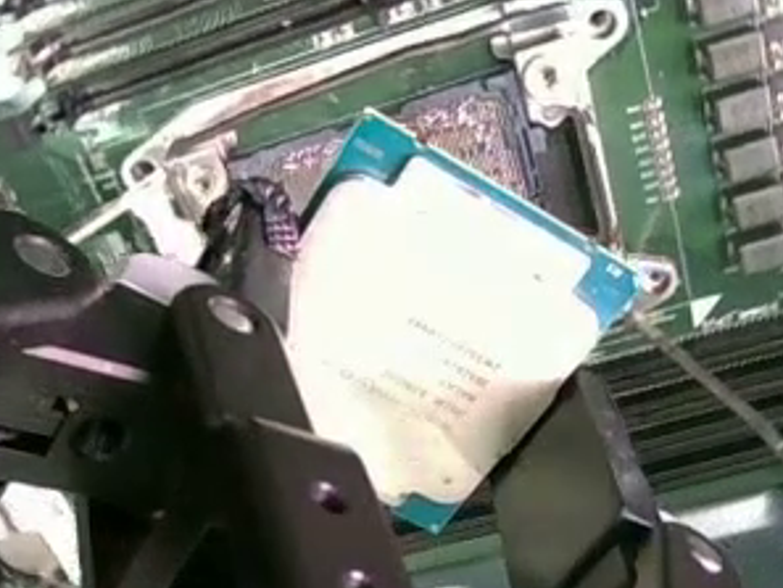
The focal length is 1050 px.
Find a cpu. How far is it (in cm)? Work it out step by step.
Location: (457, 333)
Opposite edges: (294, 259), (546, 407)
Size in the image = √((546 − 294)² + (407 − 259)²) = 292 px
Physical size ≈ 4.3 cm
Depth = focal length × physical size ÷ size in the image = 1050 × 4.3 ÷ 292 = 15.5 cm
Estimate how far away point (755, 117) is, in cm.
19.7
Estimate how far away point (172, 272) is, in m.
0.129
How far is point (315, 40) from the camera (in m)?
0.198
